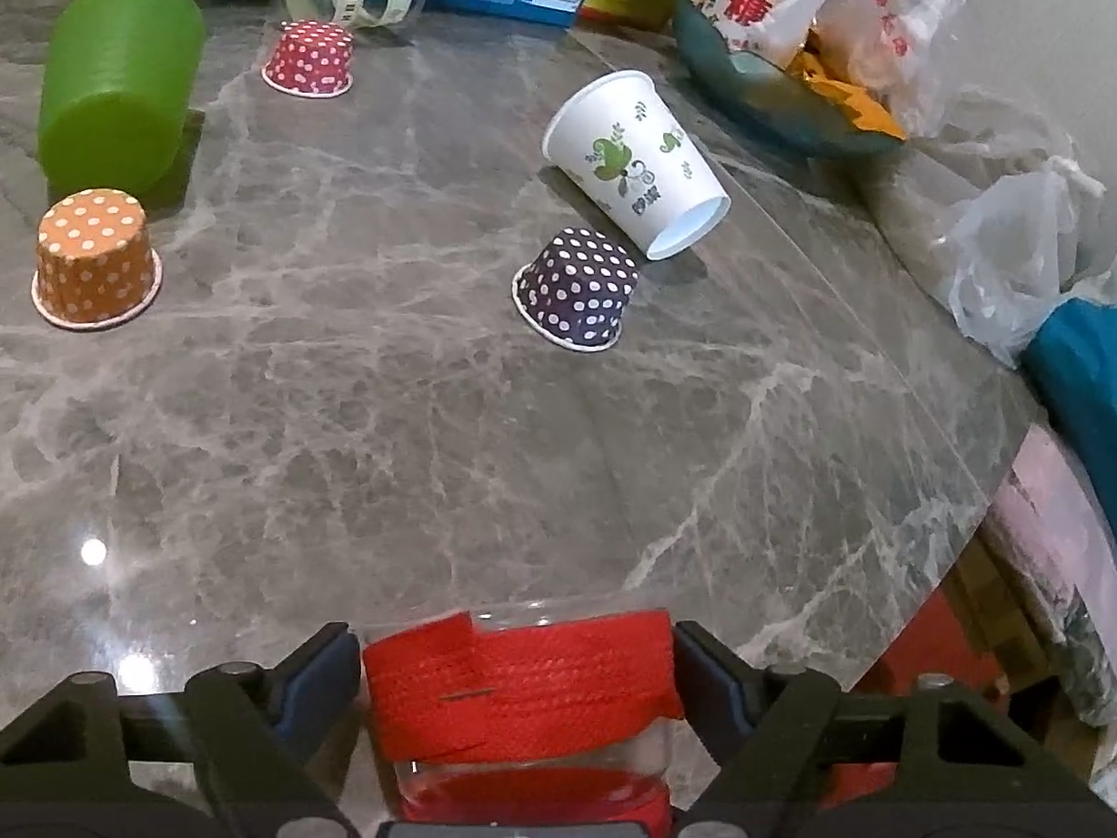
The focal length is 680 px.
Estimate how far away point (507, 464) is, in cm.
22.3
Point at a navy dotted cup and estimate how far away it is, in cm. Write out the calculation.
Position in the image: (573, 292)
Endpoints: (535, 260), (621, 315)
Apparent size = √((621 - 535)² + (315 - 260)²) = 102 px
Actual size ≈ 4.0 cm
Depth = focal length × actual size / apparent size = 680 × 4.0 / 102 = 26.7 cm
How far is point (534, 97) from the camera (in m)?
0.38
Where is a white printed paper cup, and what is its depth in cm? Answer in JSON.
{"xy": [618, 140], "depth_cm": 28.2}
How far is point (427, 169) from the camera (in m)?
0.29
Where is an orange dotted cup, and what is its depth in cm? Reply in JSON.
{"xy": [98, 267], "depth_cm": 17.4}
